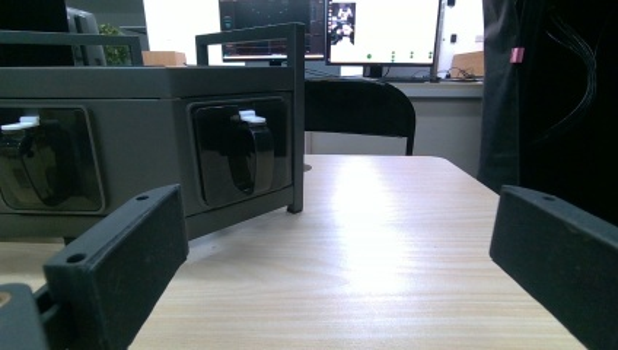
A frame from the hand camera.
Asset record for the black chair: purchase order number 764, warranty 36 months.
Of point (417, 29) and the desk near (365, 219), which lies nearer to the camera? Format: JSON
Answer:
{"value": "desk near (365, 219)"}
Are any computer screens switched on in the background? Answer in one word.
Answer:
Yes
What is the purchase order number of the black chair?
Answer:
Number 764
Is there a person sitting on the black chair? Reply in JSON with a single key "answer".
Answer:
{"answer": "no"}
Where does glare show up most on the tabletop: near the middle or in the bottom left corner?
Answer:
Near the middle
